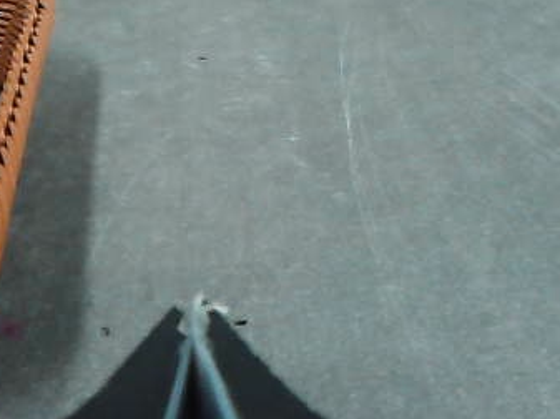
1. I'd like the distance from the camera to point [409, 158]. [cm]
I'd say 40 cm.
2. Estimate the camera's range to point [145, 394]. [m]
About 0.09 m from the camera.
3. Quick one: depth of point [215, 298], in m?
It's about 0.31 m away.
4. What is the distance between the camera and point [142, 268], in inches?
12 in, roughly.
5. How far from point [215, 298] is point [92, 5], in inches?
approx 13 in
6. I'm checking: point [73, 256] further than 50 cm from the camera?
No
